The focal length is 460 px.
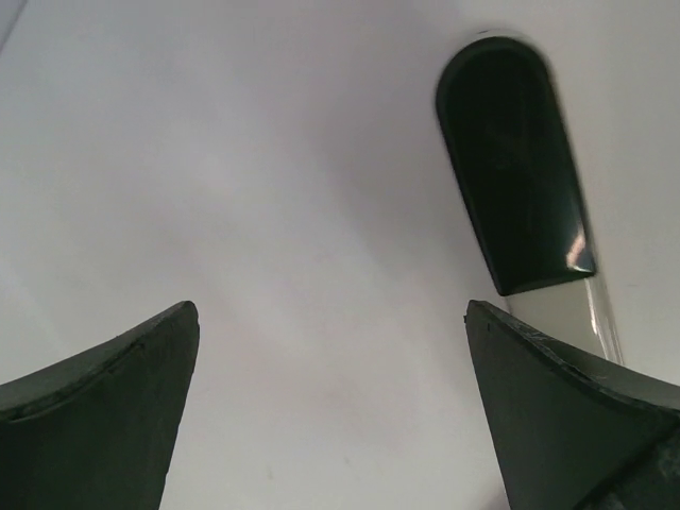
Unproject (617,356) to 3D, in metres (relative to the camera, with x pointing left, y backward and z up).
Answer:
(-0.100, -0.164, -0.037)

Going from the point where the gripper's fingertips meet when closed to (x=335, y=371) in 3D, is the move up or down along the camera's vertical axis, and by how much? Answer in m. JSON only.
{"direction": "down", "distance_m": 0.034}

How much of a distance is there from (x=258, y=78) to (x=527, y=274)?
0.128m

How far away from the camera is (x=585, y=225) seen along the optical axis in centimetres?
15.6

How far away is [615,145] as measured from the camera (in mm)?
148

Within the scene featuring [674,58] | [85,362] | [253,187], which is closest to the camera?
[85,362]

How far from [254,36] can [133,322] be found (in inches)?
6.13

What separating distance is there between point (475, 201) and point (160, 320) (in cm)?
11.2

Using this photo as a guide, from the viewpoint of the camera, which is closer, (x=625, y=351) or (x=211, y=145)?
(x=625, y=351)

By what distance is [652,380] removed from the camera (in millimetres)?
82

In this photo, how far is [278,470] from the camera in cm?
23.3

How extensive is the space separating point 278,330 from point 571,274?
0.124m

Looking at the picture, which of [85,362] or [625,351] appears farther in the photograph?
[625,351]

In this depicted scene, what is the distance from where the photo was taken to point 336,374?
20.7 cm

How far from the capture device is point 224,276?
214 mm

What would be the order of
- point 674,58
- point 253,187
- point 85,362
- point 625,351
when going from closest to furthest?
point 85,362
point 674,58
point 625,351
point 253,187

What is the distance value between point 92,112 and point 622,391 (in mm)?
234

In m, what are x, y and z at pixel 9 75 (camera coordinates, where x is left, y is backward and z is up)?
(0.166, -0.227, 0.090)

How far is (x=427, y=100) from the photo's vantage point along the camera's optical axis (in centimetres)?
16.4

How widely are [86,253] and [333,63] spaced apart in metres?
0.164

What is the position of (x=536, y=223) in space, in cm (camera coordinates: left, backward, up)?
(-6.8, -15.9, 1.1)

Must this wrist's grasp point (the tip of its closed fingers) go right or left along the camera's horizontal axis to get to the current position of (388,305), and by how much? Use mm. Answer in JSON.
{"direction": "right", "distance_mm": 23}

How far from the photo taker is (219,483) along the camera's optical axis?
25.1 cm

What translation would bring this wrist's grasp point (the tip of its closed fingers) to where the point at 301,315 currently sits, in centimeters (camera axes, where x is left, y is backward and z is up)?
(1.5, -5.6, -0.8)

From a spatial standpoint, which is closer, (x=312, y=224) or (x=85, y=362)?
(x=85, y=362)

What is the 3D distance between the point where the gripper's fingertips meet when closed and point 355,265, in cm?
4.4

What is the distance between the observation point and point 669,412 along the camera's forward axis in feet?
0.199
